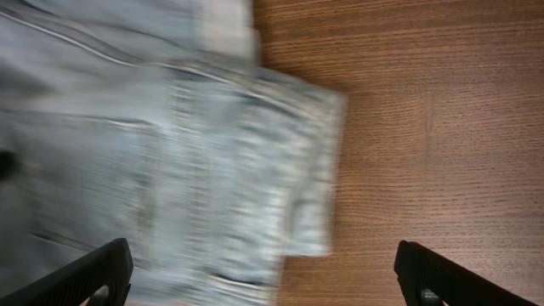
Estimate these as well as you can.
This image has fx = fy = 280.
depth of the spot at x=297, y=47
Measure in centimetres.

20.1

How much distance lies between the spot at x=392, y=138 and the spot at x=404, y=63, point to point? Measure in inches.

2.2

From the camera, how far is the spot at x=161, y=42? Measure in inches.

8.2

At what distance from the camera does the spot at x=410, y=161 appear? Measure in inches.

8.3

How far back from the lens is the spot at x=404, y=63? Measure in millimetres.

198

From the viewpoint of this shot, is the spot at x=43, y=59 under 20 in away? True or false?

True

